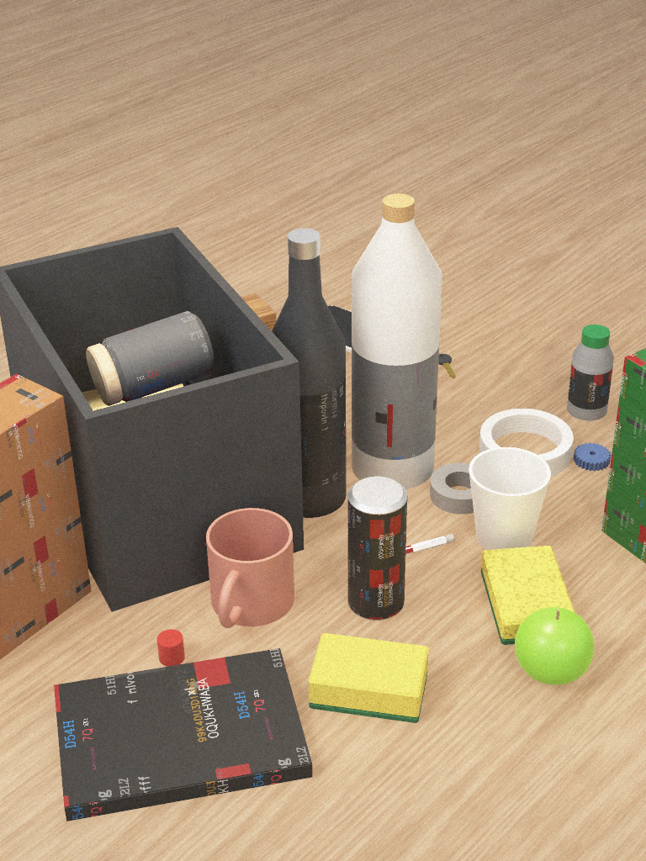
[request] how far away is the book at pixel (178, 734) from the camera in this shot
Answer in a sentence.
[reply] The depth is 1.15 m.
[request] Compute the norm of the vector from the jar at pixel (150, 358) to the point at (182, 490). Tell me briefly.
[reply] ~0.14 m
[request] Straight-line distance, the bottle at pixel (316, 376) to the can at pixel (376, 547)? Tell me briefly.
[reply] Approximately 0.18 m.
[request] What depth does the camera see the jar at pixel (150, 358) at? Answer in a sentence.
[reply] The camera is 1.33 m from the jar at pixel (150, 358).
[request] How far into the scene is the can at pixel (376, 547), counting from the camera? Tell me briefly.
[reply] About 1.23 m.
